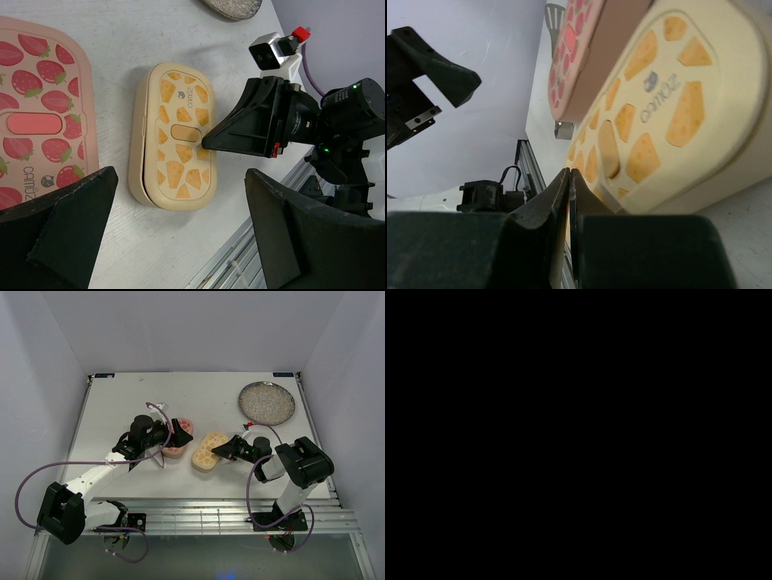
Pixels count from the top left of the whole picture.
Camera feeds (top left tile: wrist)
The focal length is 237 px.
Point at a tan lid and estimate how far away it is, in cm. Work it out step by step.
Pixel: (180, 102)
Edges: (172, 62), (172, 210)
Size in pixels = 210 − 62 = 148 px
Real size ≈ 18.5 cm
Depth = focal length × real size / size in pixels = 237 × 18.5 / 148 = 29.6 cm
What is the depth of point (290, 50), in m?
0.29
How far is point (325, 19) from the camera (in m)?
0.58
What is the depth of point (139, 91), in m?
0.30
